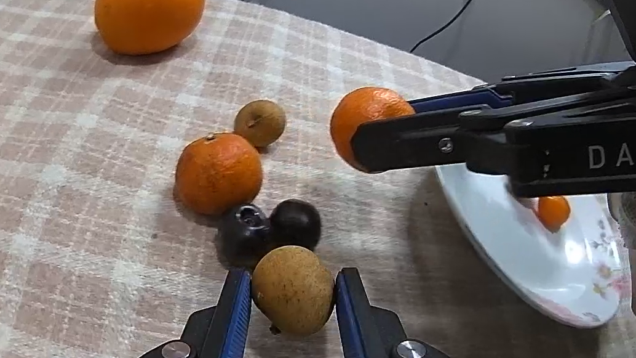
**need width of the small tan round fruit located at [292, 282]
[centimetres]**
3.0 cm

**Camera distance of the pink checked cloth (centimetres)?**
13.1 cm

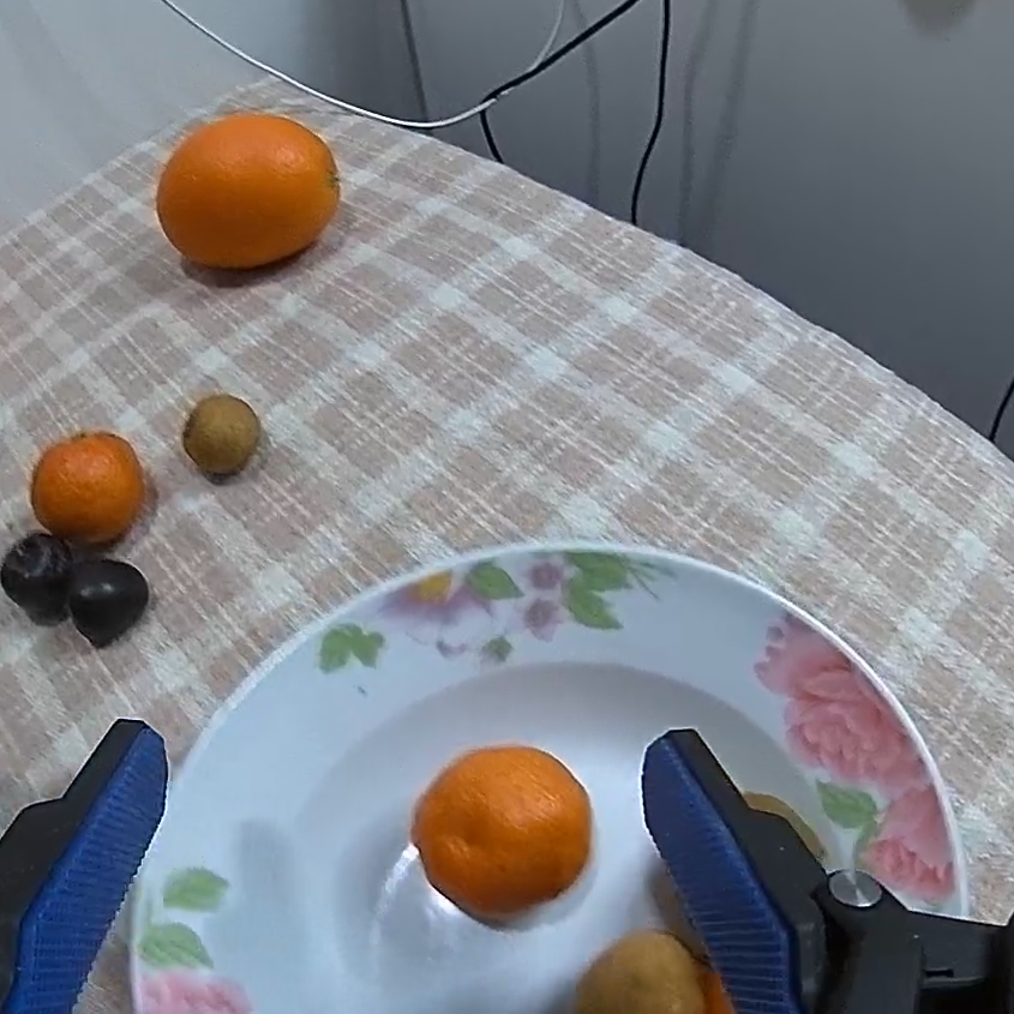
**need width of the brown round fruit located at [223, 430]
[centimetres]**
2.6 cm

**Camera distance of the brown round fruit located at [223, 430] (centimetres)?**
22.5 cm

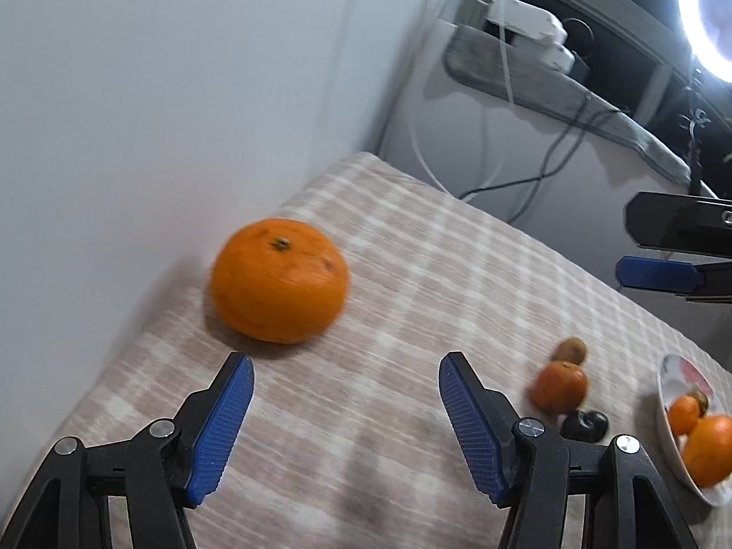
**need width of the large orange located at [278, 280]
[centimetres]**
6.8 cm

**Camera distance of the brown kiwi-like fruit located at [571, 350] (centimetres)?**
22.5 cm

